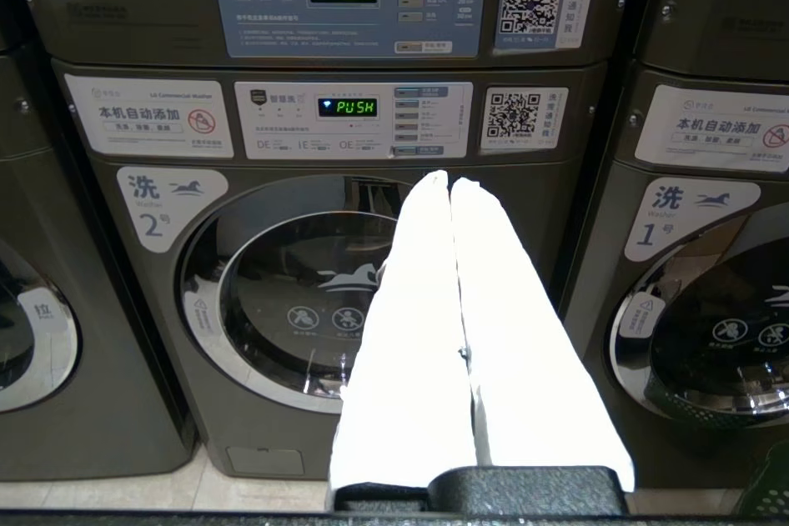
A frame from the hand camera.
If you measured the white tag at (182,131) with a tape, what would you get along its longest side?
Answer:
It measures roughly 181 mm.
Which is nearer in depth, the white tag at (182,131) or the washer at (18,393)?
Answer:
The white tag is closest.
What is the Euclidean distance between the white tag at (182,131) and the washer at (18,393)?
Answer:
Straight line: 680 mm.
